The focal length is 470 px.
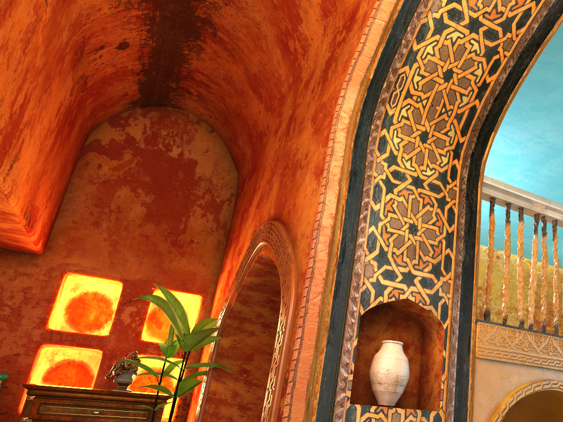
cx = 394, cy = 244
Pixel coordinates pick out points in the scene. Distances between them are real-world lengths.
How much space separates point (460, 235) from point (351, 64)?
4.52 feet

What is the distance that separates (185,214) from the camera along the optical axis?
21.8ft

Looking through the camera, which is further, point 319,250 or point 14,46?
point 14,46

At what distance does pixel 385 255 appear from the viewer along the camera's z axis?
2989 millimetres

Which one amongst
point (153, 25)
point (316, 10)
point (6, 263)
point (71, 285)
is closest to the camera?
point (316, 10)

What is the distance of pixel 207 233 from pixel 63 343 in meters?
2.15

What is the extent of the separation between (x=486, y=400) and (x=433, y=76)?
7.33ft

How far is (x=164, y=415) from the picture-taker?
6619 millimetres

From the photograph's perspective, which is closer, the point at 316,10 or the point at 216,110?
the point at 316,10

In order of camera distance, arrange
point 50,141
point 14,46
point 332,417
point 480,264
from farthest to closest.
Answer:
point 480,264
point 50,141
point 14,46
point 332,417

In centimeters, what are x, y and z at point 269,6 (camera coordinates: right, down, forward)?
(-130, -240, 472)

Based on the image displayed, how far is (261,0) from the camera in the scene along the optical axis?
15.5 feet

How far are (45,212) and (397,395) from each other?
4.79 m

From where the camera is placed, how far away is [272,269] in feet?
15.8

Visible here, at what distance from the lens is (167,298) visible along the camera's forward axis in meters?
5.31

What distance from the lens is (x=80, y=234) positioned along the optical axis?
19.6 feet

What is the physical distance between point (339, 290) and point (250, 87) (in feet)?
13.2

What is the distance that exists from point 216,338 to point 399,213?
3.12 metres

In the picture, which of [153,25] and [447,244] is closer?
[447,244]

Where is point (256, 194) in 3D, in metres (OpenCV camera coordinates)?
(-1.65, -0.59, 5.55)

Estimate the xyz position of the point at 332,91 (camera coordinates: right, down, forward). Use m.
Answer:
(-0.50, -1.19, 3.63)

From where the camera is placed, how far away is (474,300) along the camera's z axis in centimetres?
326

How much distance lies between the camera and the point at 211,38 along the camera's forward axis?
548cm
